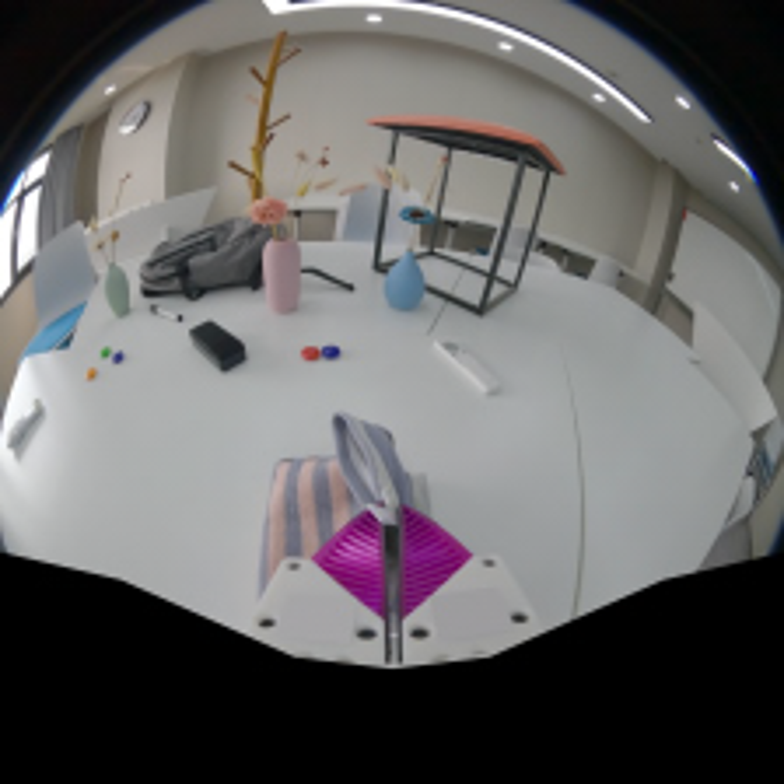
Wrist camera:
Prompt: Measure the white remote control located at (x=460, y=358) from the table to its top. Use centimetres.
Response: 1.6cm

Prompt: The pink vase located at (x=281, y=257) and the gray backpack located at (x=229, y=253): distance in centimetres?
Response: 20.6cm

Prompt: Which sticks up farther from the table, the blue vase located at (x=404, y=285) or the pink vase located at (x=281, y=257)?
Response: the pink vase

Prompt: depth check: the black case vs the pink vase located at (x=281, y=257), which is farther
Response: the pink vase

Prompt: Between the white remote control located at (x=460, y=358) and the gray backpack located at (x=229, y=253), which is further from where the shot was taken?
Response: the gray backpack

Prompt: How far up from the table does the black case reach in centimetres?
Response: 3.4cm

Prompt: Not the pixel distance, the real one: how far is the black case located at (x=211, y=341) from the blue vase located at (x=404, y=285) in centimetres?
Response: 38.9cm

